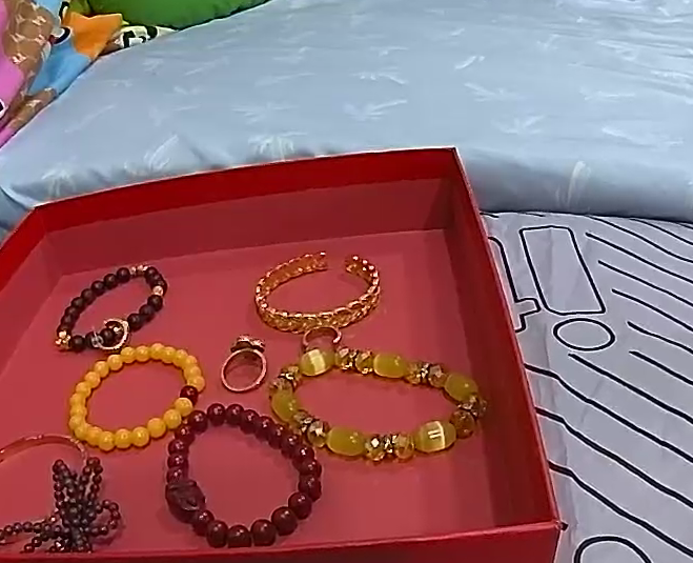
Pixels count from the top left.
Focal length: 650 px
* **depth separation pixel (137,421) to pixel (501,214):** 107mm
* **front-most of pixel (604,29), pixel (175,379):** pixel (175,379)
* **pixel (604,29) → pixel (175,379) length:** 629mm
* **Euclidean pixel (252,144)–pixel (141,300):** 131mm
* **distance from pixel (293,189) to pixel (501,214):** 115mm
